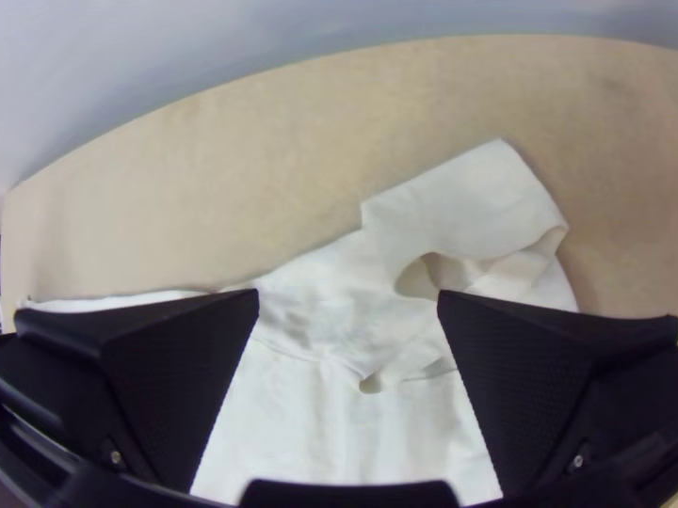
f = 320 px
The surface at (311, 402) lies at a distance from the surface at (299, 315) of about 5.1cm.
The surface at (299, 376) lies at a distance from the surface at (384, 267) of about 7.7cm.
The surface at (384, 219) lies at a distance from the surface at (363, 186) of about 2.1cm.
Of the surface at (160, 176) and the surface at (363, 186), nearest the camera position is the surface at (363, 186).
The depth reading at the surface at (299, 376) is 17.1cm.
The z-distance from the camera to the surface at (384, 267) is 16.0cm.
